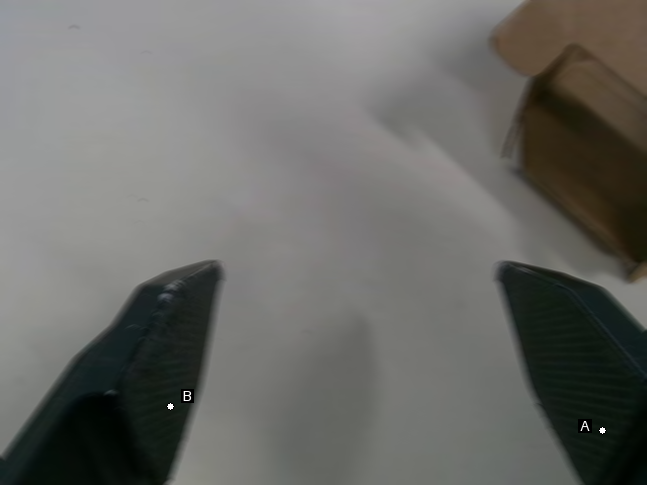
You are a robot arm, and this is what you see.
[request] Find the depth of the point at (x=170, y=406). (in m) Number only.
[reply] 0.070
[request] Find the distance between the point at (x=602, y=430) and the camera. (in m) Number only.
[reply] 0.061
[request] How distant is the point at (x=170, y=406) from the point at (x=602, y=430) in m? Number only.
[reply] 0.071
